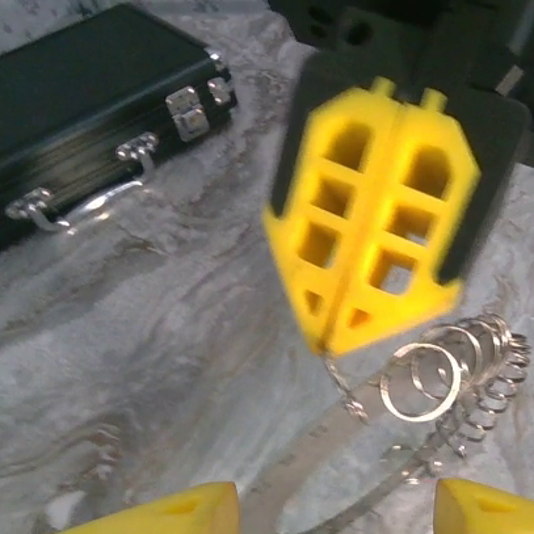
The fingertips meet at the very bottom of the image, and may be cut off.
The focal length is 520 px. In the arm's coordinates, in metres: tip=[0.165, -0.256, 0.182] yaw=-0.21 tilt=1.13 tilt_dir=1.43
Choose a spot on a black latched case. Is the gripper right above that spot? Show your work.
Black latched case: pixel (29, 137)
Going straight down, the gripper lands: below the picture
Error right in the picture ≈ -0.244 m
Error up in the picture ≈ 0.316 m
Picture right, in the arm's axes = (cos(yaw), sin(yaw)) = (cos(-0.21), sin(-0.21)) = (0.978, -0.208)
Picture up, in the arm's axes = (-sin(yaw), cos(yaw)) = (0.208, 0.978)
Move = error right · picture right + error up · picture up = -0.244 · (0.978, -0.208) + 0.316 · (0.208, 0.978) = (-0.173, 0.360) m
Target = tip + move = (0.165, -0.256) + (-0.173, 0.360) = (-0.008, 0.104) m
Distance to move = √((-0.173)² + 0.360²) = 0.399 m
Lined up (within 0.02 m)? 0.399 ≥ 0.02, so no
